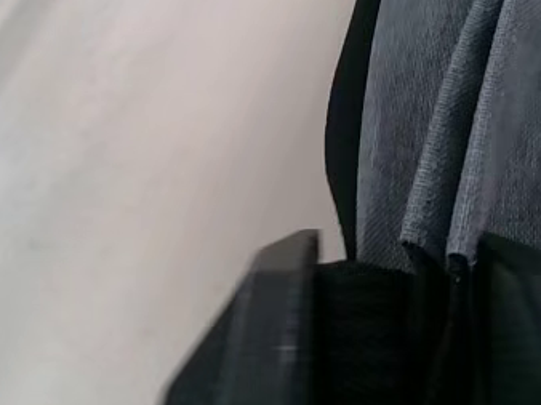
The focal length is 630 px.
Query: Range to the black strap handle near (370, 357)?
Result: 8.4 cm
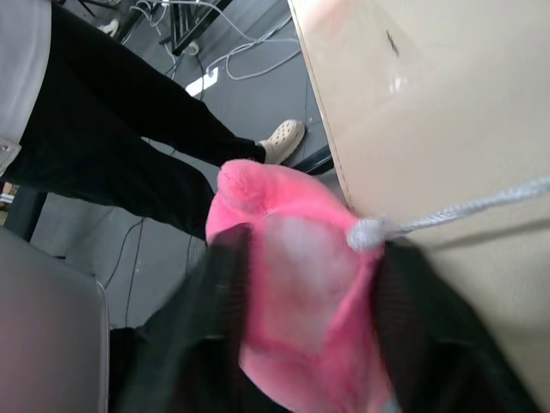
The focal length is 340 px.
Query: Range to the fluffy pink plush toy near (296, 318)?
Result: 8.5 cm
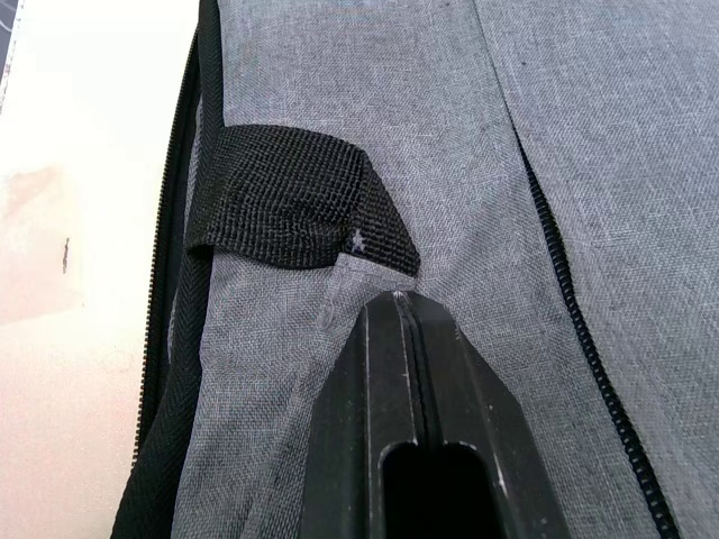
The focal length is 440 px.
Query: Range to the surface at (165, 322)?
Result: 11.1 cm
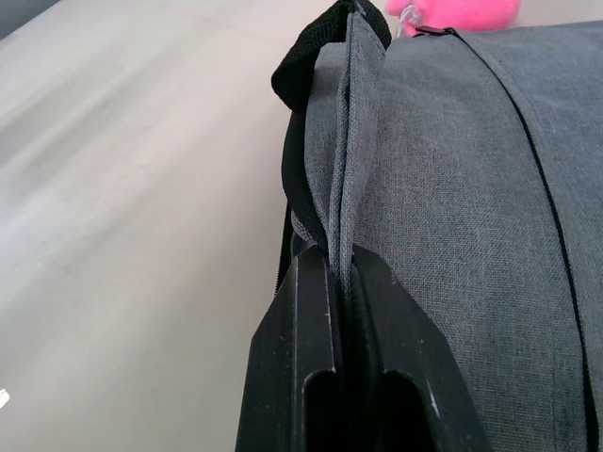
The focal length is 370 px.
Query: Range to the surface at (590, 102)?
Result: 15.5 cm
